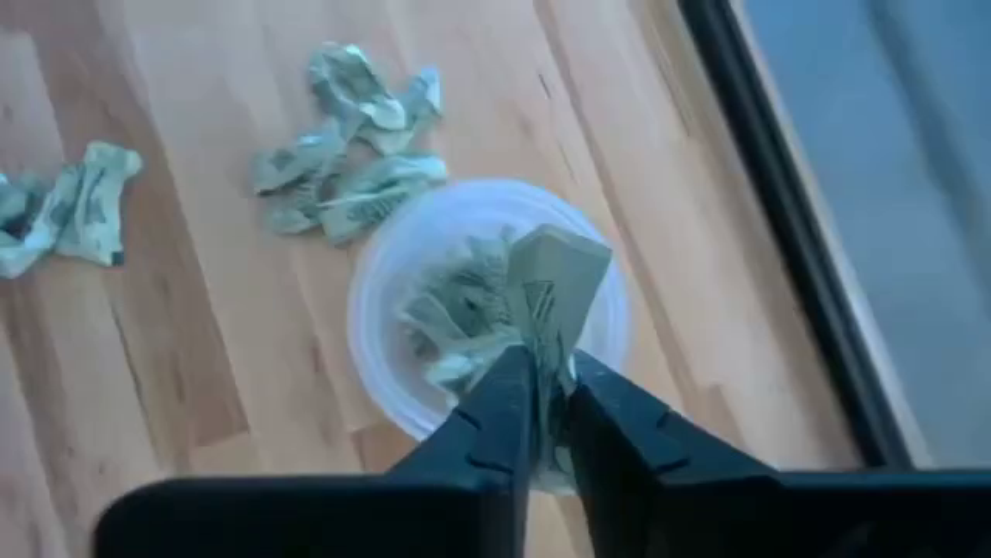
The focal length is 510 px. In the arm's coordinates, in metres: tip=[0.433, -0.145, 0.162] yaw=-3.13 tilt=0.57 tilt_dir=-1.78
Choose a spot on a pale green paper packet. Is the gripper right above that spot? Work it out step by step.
Pale green paper packet: pixel (552, 282)
Spot straight below the gripper: (480, 374)
Error right in the picture ≈ -0.002 m
Error up in the picture ≈ 0.016 m
Picture right, in the arm's axes = (cos(yaw), sin(yaw)) = (cos(-3.13), sin(-3.13)) = (-1.000, -0.012)
Picture up, in the arm's axes = (-sin(yaw), cos(yaw)) = (0.012, -1.000)
Move = error right × picture right + error up × picture up = -0.002 × (-1.000, -0.012) + 0.016 × (0.012, -1.000) = (0.002, -0.016) m
Target = tip + move = (0.433, -0.145) + (0.002, -0.016) = (0.435, -0.161) m
Length of the move = √(0.002² + (-0.016)²) = 0.016 m
Lined up (within 0.02 m)? 0.016 < 0.02, so yes
